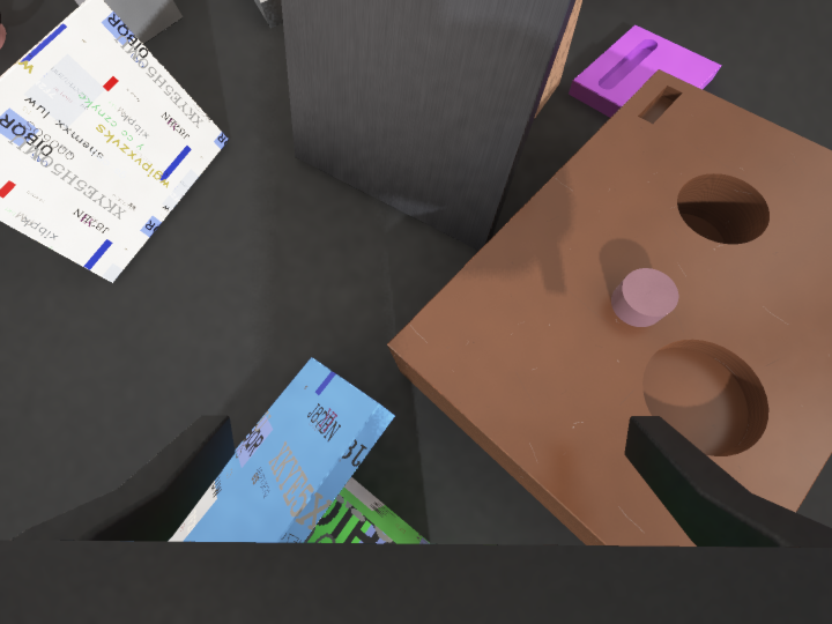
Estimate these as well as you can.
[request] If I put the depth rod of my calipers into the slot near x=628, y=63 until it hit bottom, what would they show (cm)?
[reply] 0.7
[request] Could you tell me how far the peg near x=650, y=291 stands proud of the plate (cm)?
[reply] 1.2
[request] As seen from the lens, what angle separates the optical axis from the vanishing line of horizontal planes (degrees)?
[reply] 68
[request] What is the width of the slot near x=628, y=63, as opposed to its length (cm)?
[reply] 1.1
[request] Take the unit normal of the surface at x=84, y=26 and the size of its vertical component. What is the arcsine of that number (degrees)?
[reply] 19
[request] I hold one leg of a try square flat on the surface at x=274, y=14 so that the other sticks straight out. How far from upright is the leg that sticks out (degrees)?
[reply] 90
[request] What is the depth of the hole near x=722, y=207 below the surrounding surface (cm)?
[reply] 3.1
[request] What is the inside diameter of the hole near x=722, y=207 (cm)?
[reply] 3.8
